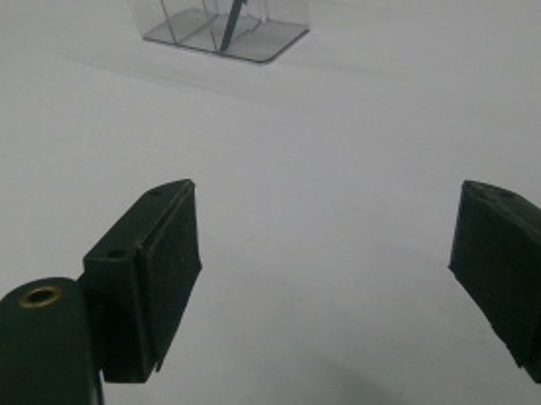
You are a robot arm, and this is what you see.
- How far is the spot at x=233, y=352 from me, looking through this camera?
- 0.147 metres
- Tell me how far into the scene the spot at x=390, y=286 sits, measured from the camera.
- 0.155 metres
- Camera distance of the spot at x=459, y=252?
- 0.099 metres
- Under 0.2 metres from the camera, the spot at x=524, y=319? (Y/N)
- Y
